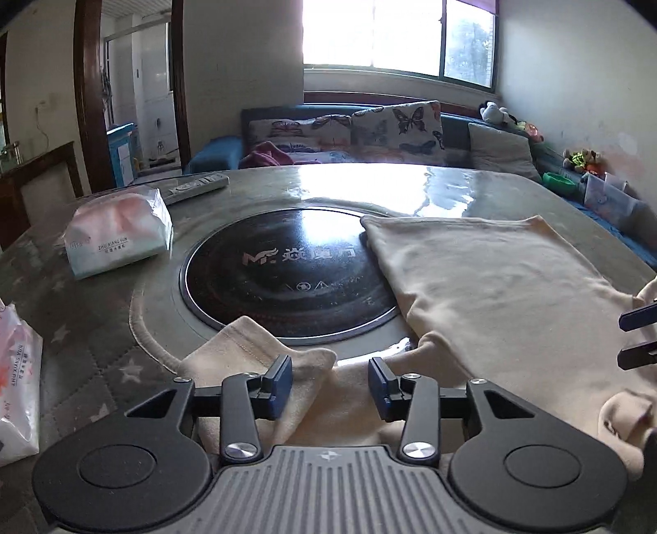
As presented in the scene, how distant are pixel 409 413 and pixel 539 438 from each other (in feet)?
0.12

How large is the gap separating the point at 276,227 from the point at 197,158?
1.05 meters

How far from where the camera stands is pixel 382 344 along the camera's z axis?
20.7cm

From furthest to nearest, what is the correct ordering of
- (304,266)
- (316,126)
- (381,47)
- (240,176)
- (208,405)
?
1. (381,47)
2. (316,126)
3. (240,176)
4. (304,266)
5. (208,405)

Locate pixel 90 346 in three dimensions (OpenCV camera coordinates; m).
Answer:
(-0.193, 0.045, 0.186)

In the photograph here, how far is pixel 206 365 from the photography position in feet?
0.51

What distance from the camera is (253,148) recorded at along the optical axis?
1556mm

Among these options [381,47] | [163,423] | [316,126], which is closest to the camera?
[163,423]

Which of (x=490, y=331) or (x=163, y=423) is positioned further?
(x=490, y=331)

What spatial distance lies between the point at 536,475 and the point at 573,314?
254 millimetres

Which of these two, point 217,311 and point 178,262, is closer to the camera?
point 217,311

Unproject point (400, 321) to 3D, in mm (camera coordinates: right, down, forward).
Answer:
(53, 24, 226)

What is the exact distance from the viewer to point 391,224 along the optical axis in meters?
0.33

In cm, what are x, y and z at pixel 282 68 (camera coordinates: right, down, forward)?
(-30.4, -139.4, 153.8)

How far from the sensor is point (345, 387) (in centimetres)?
15.8

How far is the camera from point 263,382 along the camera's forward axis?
104mm

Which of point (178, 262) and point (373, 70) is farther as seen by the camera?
point (373, 70)

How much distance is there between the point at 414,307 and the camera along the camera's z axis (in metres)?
0.21

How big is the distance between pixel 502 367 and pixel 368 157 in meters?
1.75

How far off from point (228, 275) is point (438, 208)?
0.30 m

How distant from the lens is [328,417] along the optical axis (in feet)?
0.50

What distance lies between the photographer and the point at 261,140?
1565 millimetres

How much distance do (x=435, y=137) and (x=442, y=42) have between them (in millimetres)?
1472
